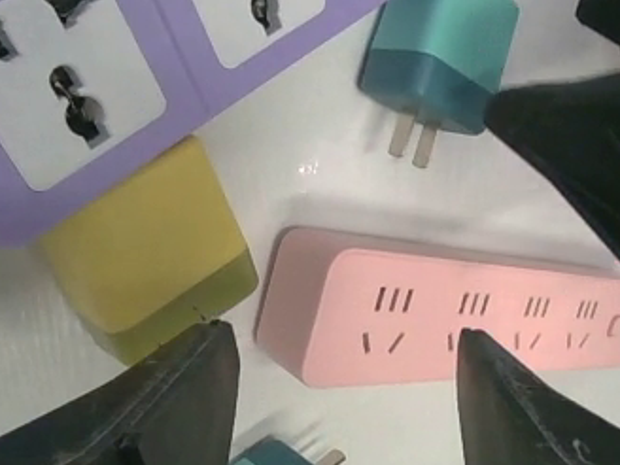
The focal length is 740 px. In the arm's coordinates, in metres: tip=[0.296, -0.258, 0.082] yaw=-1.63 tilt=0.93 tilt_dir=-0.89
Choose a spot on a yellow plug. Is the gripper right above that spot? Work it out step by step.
Yellow plug: at (140, 259)
Going straight down, the gripper lands at: (213, 278)
Error right in the image ≈ -0.019 m
Error up in the image ≈ 0.009 m
Image right, in the arm's axes = (cos(yaw), sin(yaw)) = (cos(-1.63), sin(-1.63)) = (-0.059, -0.998)
Image up, in the arm's axes = (-sin(yaw), cos(yaw)) = (0.998, -0.059)
Move = error right × image right + error up × image up = -0.019 × (-0.059, -0.998) + 0.009 × (0.998, -0.059) = (0.010, 0.018) m
Goal = tip + move = (0.296, -0.258) + (0.010, 0.018) = (0.306, -0.240) m
Length of the move = √(0.010² + 0.018²) = 0.021 m
Lined up (within 0.02 m)? 0.021 ≥ 0.02, so no
